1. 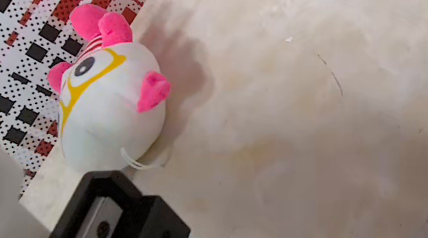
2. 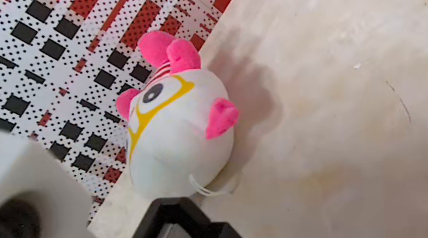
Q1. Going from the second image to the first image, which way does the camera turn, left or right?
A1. Right.

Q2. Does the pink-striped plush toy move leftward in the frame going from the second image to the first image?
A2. Yes.

